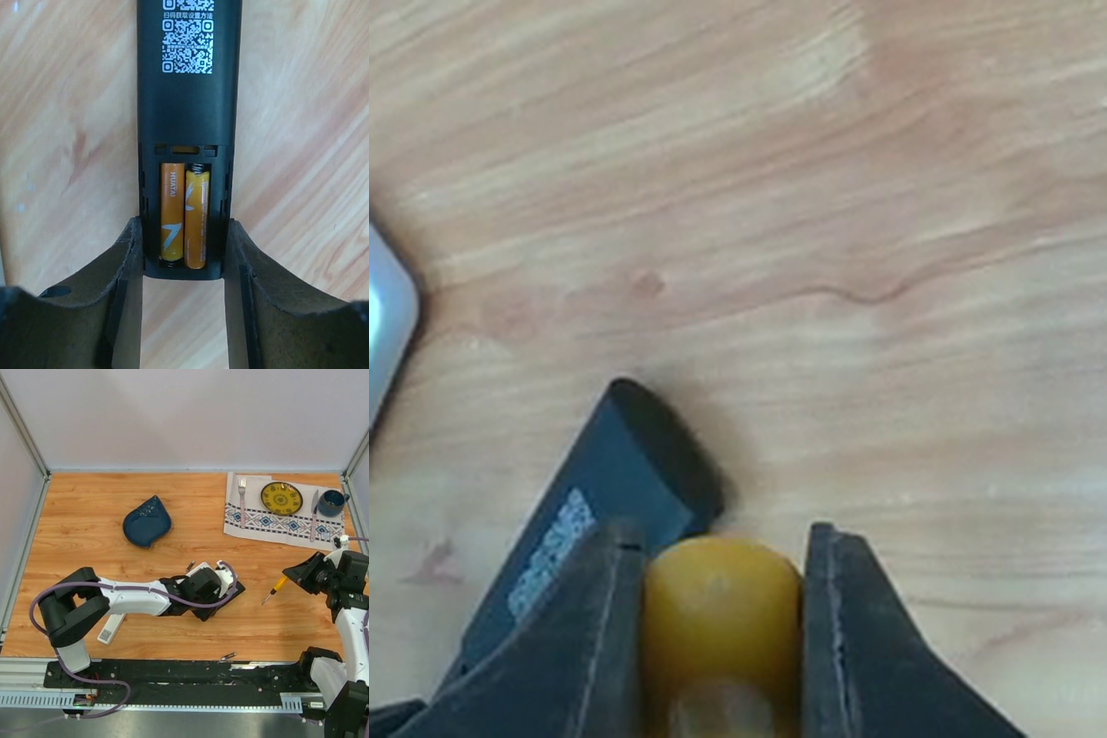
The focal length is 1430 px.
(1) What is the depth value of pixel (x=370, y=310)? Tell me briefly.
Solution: Maybe 35.1 cm.
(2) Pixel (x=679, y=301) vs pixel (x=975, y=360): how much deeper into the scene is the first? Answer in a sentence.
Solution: It's 4.8 cm farther away.
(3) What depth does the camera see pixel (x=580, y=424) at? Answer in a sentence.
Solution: It's about 32.8 cm away.
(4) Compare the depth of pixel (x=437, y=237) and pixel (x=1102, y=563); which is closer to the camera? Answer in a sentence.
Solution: Pixel (x=1102, y=563) is closest.
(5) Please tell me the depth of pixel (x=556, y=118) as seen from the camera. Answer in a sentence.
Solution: That's 32.4 cm.
